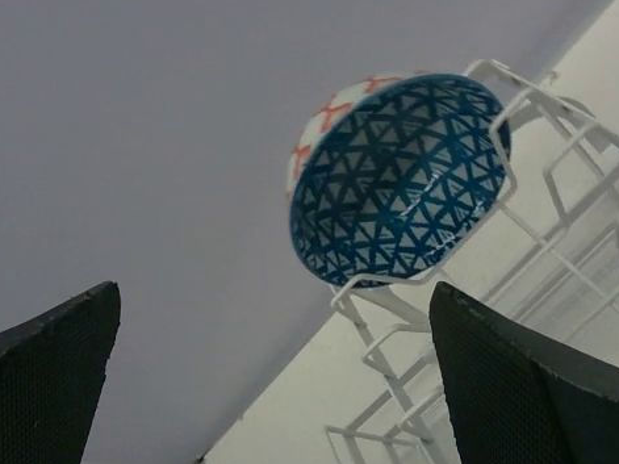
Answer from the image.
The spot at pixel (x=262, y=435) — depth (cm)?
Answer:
About 65.5 cm.
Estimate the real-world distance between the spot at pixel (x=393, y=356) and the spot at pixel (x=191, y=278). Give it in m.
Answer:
About 0.235 m.
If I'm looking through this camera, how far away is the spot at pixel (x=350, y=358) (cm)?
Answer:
About 59.7 cm.
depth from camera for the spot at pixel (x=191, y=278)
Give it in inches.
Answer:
About 21.8 in.
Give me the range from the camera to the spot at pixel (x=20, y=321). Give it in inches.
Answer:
About 19.9 in.
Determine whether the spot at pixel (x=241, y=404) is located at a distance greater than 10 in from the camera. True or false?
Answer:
True.
